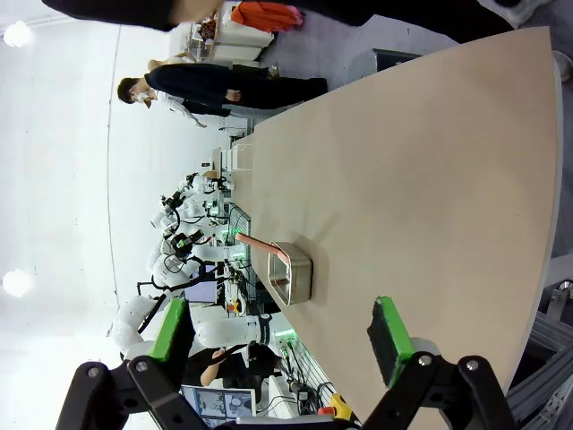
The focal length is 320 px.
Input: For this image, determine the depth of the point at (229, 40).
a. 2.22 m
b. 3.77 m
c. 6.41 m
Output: b.
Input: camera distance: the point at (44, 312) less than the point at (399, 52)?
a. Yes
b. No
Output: b.
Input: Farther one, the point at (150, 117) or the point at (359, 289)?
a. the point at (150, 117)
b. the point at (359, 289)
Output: a.
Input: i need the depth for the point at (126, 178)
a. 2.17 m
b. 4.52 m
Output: b.
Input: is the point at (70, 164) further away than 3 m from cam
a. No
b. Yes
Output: b.
